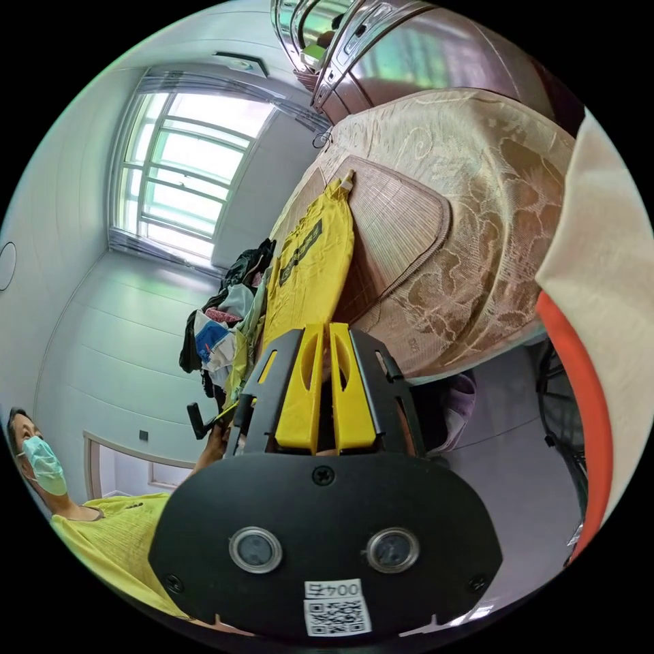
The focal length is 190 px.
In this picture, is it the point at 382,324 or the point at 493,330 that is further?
the point at 382,324

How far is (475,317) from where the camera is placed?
0.23 metres

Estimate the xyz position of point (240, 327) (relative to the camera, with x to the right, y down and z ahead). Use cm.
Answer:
(-51.6, -2.6, 105.1)

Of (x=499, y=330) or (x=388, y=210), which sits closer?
(x=499, y=330)

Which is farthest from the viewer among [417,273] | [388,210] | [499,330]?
[388,210]

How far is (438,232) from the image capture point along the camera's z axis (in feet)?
0.80

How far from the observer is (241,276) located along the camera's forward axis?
1.40 metres

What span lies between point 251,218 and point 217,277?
136.5 centimetres

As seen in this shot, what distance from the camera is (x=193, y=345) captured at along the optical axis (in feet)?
4.15

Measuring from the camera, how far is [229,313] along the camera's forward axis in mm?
1282

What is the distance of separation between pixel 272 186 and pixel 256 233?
807mm

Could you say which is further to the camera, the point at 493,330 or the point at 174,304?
the point at 174,304

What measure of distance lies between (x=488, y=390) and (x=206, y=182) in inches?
146.92

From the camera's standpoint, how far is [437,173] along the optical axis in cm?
24.6

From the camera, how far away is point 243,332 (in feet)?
3.49

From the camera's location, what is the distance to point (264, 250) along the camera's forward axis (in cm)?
151.8

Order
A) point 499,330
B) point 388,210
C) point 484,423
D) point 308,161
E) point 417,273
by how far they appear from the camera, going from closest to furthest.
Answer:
point 499,330
point 417,273
point 388,210
point 484,423
point 308,161

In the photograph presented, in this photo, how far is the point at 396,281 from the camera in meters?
0.30

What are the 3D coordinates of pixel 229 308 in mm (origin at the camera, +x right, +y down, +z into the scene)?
(-717, -171, 1283)

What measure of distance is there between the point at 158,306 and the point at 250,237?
6.434ft

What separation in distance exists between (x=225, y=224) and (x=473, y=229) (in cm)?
333.9

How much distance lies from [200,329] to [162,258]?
2.95 meters

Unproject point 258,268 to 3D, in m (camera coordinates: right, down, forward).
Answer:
(-0.572, -0.515, 1.460)
